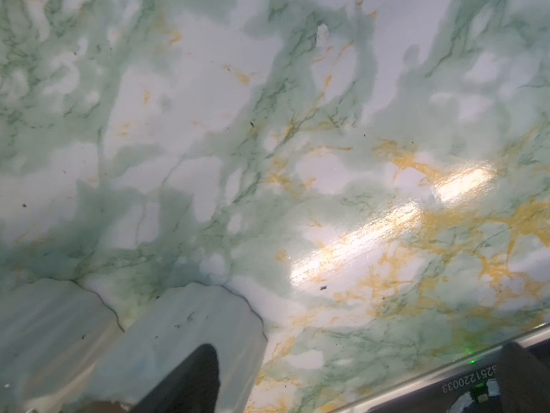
farther from viewpoint point x=88, y=371 vs point x=418, y=199 - Point x=88, y=371
depth reading for point x=15, y=56 - 22.0 centimetres
depth to point x=502, y=279 - 17.9 centimetres
point x=549, y=177 range from camera - 14.8 centimetres
